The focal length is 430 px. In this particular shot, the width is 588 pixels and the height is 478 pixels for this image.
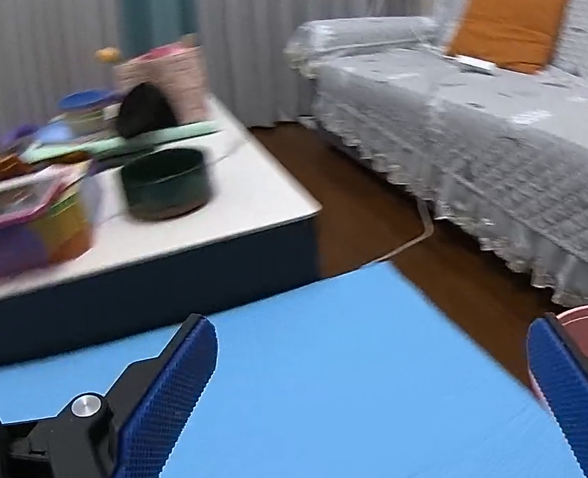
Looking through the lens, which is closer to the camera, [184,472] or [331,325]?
[184,472]

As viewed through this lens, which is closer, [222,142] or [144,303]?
[144,303]

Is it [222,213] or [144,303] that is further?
[222,213]

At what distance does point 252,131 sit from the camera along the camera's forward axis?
236.1 cm

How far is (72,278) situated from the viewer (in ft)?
1.51

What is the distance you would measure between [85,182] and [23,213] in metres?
0.13

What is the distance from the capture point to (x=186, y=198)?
1.828 ft

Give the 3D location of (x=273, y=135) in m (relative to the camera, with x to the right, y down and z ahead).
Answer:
(-0.118, -0.549, 2.251)

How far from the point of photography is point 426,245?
3.902 feet

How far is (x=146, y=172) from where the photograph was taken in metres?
0.61

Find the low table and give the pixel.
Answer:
(117,193)

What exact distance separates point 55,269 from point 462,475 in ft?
1.61

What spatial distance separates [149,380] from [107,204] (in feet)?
1.99

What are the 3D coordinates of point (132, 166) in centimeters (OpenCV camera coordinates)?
(-24.4, -10.1, 60.1)

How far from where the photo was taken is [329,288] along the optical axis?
1.839 ft

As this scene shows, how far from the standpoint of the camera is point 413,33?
181.9cm

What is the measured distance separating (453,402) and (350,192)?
1221 millimetres

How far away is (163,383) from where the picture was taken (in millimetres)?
89
